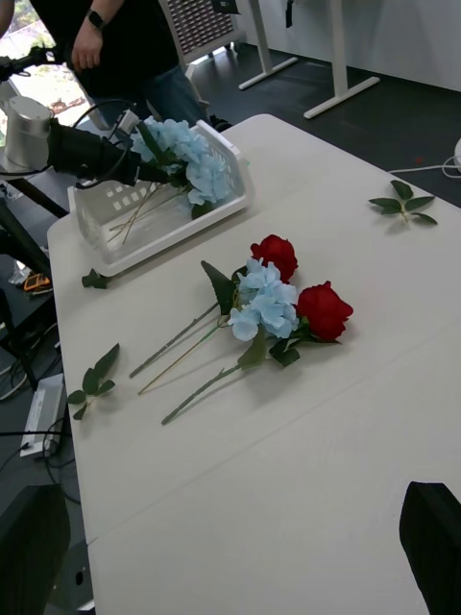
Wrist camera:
Input: Find any blue heads and give the pixel.
Output: (x=188, y=159)
Input: Tell me: the point at (x=347, y=255) or the point at (x=274, y=57), which is nearer the camera? Tell me briefly.
Output: The closer one is the point at (x=347, y=255).
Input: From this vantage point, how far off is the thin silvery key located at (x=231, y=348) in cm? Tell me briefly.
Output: I can't spot any thin silvery key.
